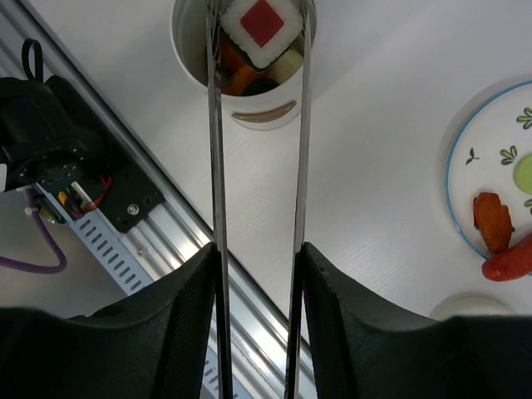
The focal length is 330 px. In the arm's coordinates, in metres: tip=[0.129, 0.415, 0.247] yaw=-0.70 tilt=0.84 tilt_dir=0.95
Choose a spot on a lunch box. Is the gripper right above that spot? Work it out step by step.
Lunch box: at (258, 104)
Spot straight below the gripper: (277, 212)
Error right in the image ≈ -0.010 m
Error up in the image ≈ 0.088 m
Image right, in the arm's axes = (cos(yaw), sin(yaw)) = (cos(-0.70), sin(-0.70)) = (0.765, -0.644)
Image up, in the arm's axes = (-sin(yaw), cos(yaw)) = (0.644, 0.765)
Move = error right × image right + error up × image up = -0.010 × (0.765, -0.644) + 0.088 × (0.644, 0.765) = (0.049, 0.074) m
Target = tip + move = (0.129, 0.415) + (0.049, 0.074) = (0.178, 0.489) m
Distance to move = √(0.049² + 0.074²) = 0.089 m
Lined up (within 0.02 m)? 0.089 ≥ 0.02, so no
